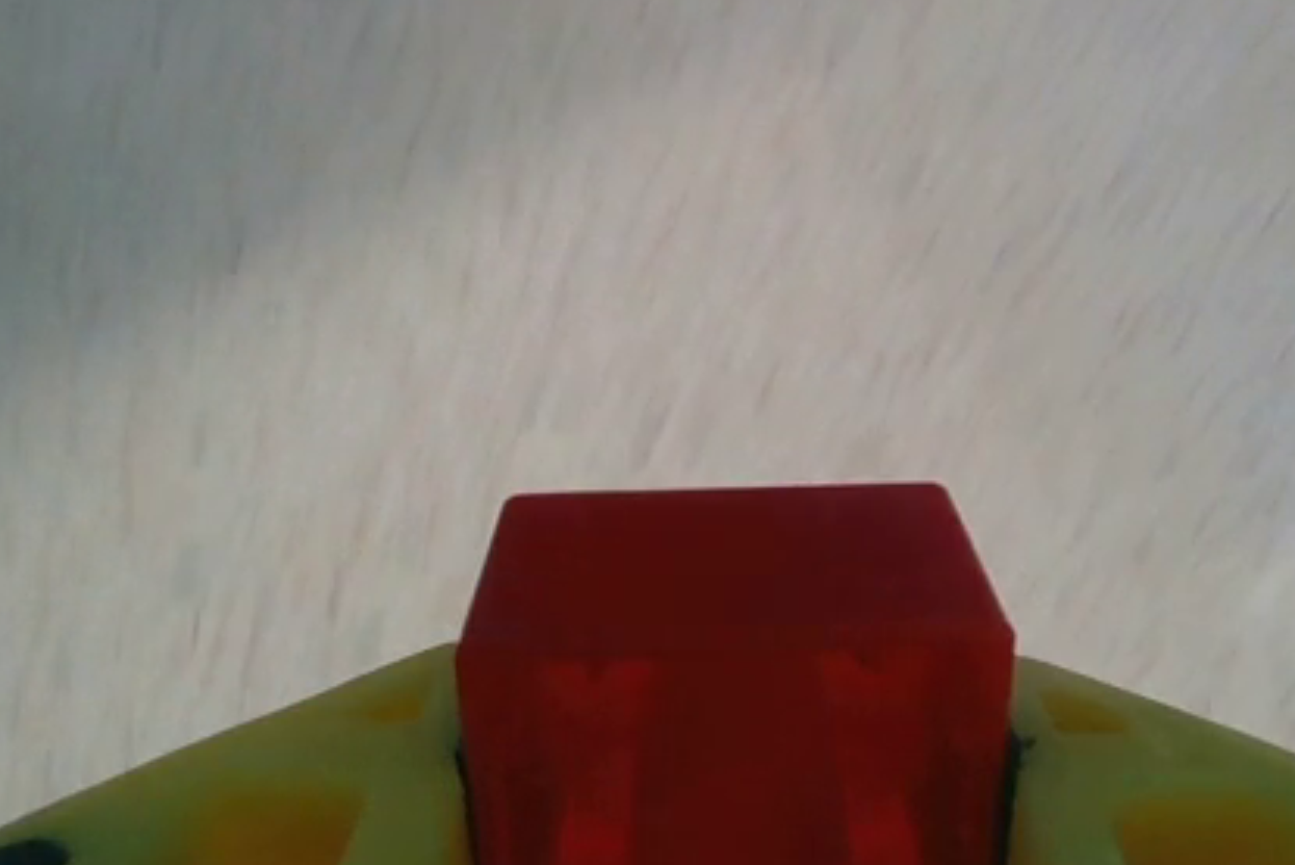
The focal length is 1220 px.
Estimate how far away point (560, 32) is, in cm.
28.6
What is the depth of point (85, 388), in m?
0.244
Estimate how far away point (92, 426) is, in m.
0.243
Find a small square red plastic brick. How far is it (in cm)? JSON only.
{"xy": [734, 697], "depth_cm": 6.9}
